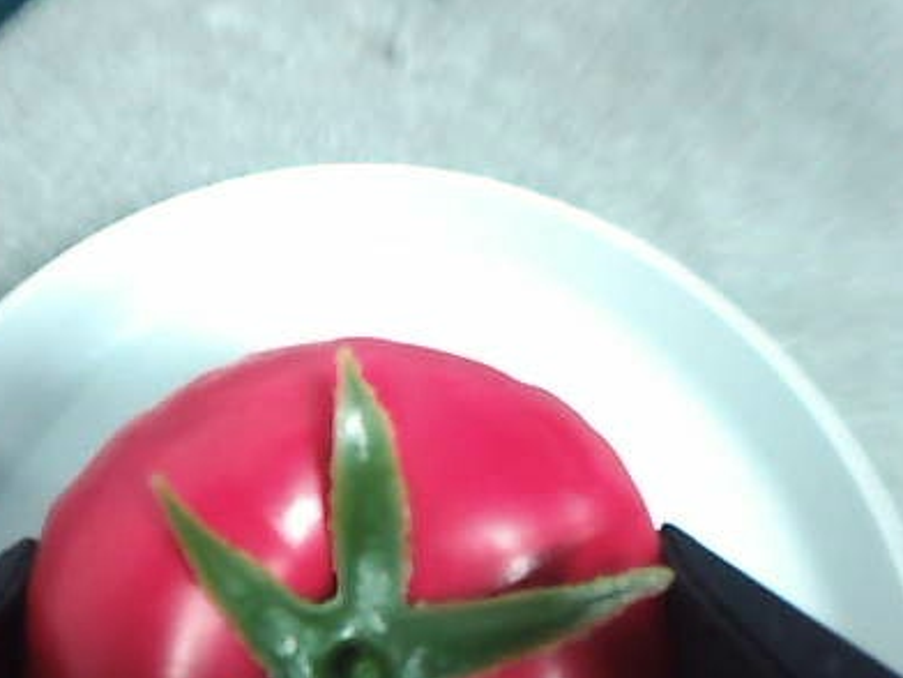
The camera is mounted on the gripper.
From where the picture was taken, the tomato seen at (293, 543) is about four inches away.
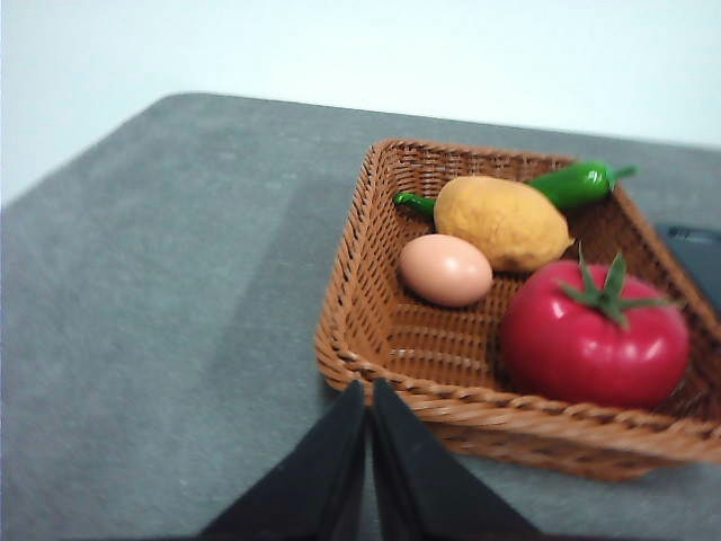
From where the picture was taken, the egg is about twelve inches away.
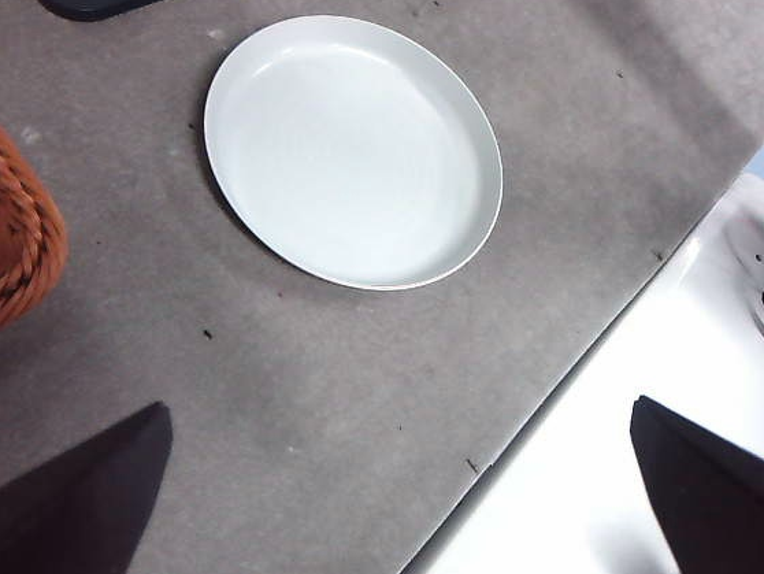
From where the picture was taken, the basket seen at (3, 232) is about ten inches away.
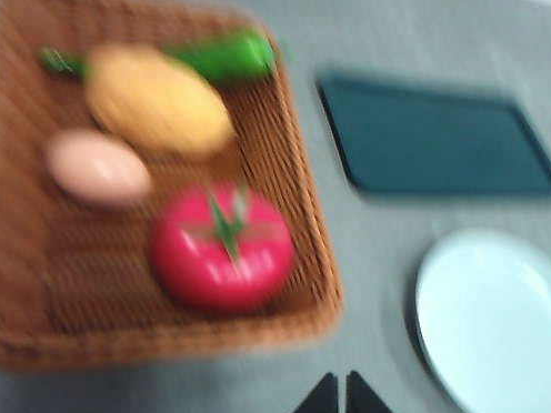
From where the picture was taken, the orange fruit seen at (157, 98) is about thirteen inches away.
